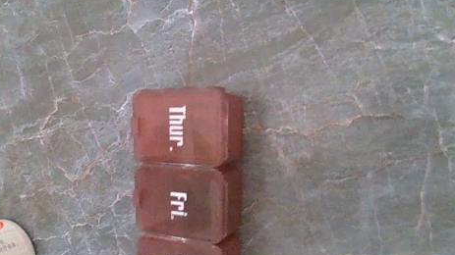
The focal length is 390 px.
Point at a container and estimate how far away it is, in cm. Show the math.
Pixel: (184, 232)
Edge pixels: (134, 197), (240, 207)
Size in pixels = √((240 - 134)² + (207 - 197)²) = 106 px
Actual size ≈ 4.2 cm
Depth = focal length × actual size / size in pixels = 390 × 4.2 / 106 = 15.5 cm
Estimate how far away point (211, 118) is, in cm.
13.6
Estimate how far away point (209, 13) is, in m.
0.153
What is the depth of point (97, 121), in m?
0.187
